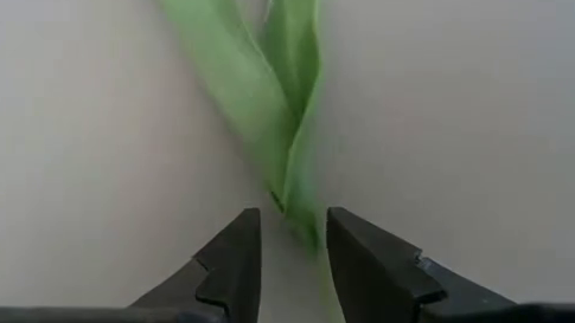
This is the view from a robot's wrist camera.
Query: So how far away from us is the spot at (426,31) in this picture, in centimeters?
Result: 12.2
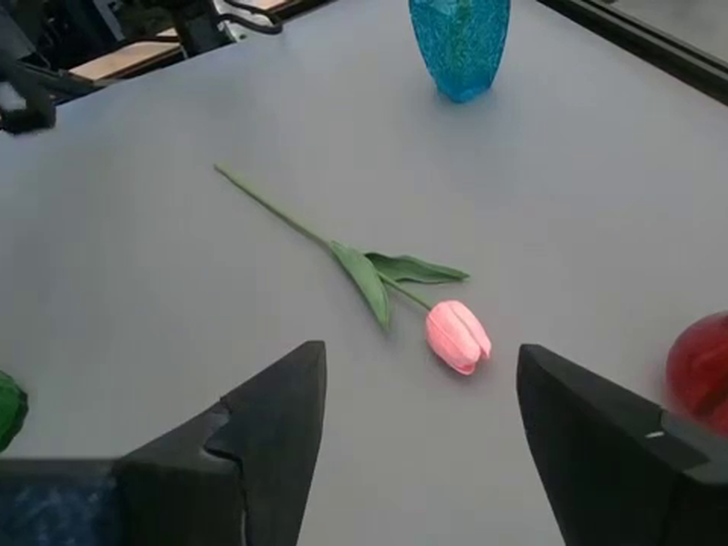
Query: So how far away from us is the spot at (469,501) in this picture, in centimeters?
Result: 25.9
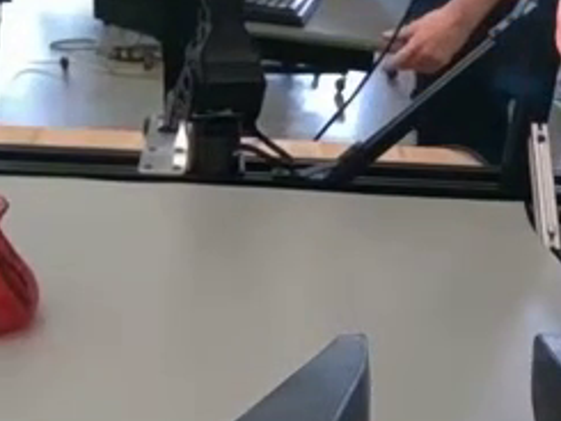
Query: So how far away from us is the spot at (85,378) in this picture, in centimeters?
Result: 56.0
